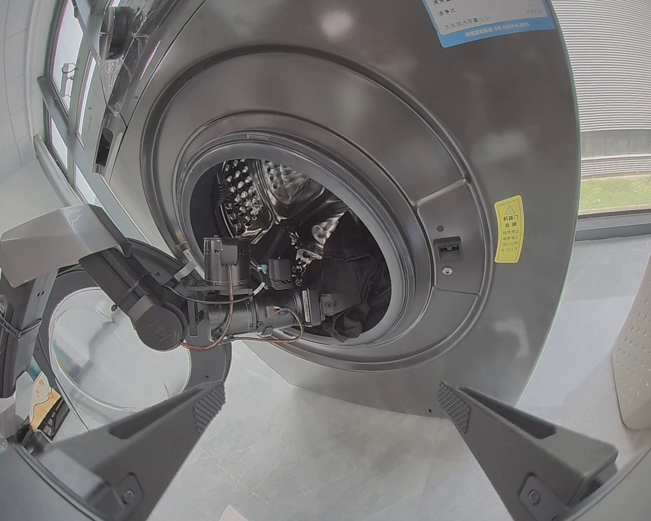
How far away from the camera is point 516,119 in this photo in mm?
92

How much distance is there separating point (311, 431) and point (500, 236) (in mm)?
624

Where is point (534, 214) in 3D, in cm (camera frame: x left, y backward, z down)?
(-13.6, -11.7, -3.1)

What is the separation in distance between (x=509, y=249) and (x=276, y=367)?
1.945 ft

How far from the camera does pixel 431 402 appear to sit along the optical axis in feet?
1.197

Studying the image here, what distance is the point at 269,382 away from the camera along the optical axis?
71.1cm

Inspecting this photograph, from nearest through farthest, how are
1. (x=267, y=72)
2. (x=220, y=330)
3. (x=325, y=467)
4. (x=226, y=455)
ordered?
(x=267, y=72), (x=220, y=330), (x=325, y=467), (x=226, y=455)

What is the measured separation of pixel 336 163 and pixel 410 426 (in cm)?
55.3

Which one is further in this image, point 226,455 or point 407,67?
point 226,455

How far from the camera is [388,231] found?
0.182 metres

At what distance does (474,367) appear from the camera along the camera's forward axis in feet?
0.805

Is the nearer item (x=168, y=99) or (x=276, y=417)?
(x=168, y=99)

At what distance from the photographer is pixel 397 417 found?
460mm

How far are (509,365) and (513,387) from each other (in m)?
0.076

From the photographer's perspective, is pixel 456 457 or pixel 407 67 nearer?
pixel 407 67

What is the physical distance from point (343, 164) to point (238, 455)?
0.789 metres

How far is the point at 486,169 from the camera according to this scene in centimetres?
11.7

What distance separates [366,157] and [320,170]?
0.119 ft

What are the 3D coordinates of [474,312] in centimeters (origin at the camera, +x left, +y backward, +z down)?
(-14.2, -19.4, 4.9)

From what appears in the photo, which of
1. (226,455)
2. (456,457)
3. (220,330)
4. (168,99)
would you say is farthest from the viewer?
(226,455)

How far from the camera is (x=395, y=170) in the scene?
0.489 feet

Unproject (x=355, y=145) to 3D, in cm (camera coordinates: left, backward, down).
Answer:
(-2.1, -14.9, -7.9)

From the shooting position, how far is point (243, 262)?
0.242m
